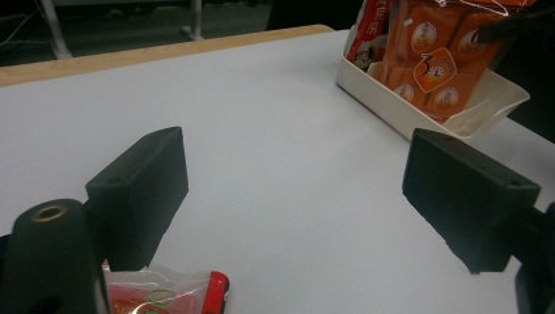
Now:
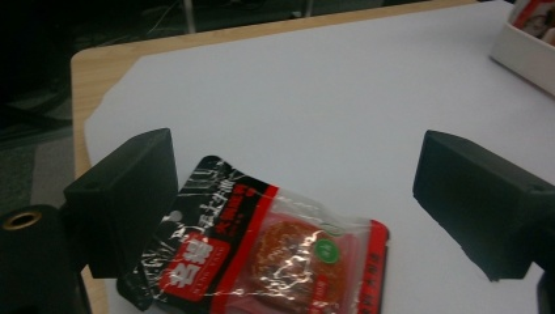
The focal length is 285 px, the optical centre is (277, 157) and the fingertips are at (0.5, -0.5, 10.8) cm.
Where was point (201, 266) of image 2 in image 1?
out of view
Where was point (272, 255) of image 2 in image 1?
out of view
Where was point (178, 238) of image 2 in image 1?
out of view
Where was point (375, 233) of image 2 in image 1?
[212, 288]
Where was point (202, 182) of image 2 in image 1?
out of view
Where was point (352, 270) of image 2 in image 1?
out of view
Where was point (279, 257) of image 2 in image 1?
out of view
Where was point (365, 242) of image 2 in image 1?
[202, 300]
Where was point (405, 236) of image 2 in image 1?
[246, 282]
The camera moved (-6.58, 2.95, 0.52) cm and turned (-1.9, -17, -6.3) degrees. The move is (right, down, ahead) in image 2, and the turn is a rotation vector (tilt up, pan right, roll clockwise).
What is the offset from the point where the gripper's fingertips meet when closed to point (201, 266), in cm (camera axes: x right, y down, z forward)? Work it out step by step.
Match in image 1: out of view, so can't triangulate
Estimated depth ≈ 17.6 cm
Right of the camera = (x − centre x) × depth / focal length = (201 − 277) × 17.6 / 285 = -4.7 cm
Down from the camera = (y − centre y) × depth / focal length = (266 − 157) × 17.6 / 285 = 6.7 cm
Offset = (right, down, depth) − fingertips = (-4.7, 6.7, 17.6) − (0.5, -0.5, 10.8) = (-5.2, 7.2, 6.8) cm
If I closed now, would that point be between the fingertips? no
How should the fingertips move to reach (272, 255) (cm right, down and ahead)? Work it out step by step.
Match in image 1: out of view, so can't triangulate
Estimated depth ≈ 18.1 cm
Right of the camera = (x − centre x) × depth / focal length = (272 − 277) × 18.1 / 285 = -0.3 cm
Down from the camera = (y − centre y) × depth / focal length = (255 − 157) × 18.1 / 285 = 6.2 cm
Offset = (right, down, depth) − fingertips = (-0.3, 6.2, 18.1) − (0.5, -0.5, 10.8) = (-0.8, 6.7, 7.3) cm
If I closed now, would that point be between the fingertips? no
